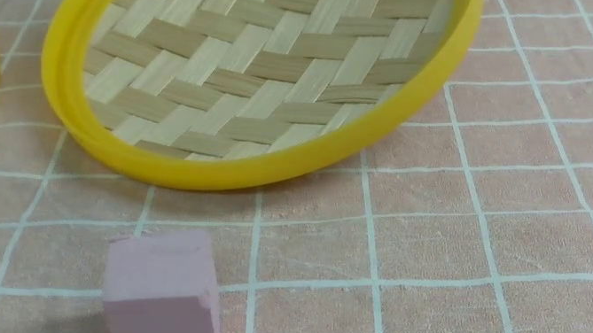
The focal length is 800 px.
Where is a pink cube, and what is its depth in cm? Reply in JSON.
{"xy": [162, 290], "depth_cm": 26.3}
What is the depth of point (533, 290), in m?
0.31
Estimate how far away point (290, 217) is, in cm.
34.7
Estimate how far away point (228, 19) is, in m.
0.43
